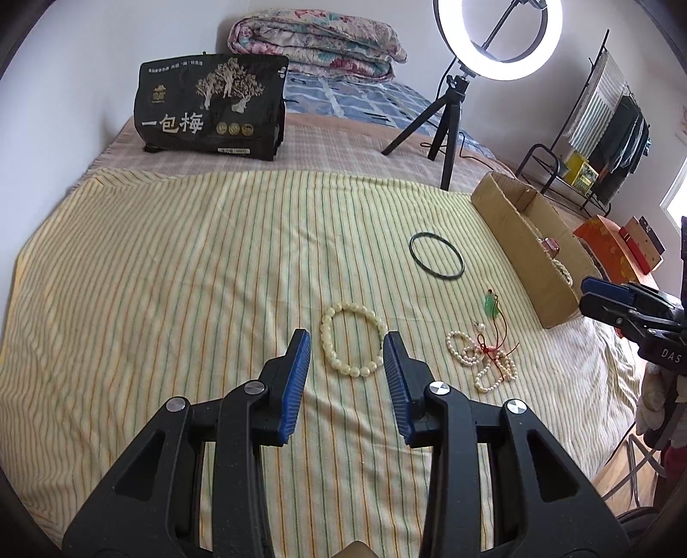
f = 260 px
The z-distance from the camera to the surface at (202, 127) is 11.2 in.
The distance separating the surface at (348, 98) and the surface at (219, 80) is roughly 22.9 in.
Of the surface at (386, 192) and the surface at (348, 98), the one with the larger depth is the surface at (348, 98).
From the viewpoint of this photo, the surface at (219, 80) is 9.7 in away.
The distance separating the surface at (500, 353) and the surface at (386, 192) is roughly 9.6 in.
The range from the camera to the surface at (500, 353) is 8.8 in.
